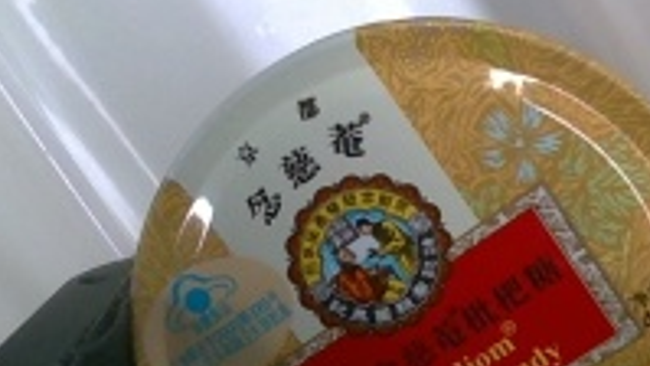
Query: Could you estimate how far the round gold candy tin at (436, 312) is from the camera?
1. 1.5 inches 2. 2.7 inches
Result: 2. 2.7 inches
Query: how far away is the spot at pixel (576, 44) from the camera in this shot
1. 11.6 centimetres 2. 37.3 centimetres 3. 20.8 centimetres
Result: 3. 20.8 centimetres
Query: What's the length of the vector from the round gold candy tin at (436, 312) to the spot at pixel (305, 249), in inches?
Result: 0.6 inches
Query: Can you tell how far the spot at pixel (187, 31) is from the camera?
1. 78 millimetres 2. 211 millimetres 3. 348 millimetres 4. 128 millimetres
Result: 2. 211 millimetres
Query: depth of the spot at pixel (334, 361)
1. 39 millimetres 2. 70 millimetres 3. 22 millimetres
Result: 2. 70 millimetres
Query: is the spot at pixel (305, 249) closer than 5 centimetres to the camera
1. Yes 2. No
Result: 2. No
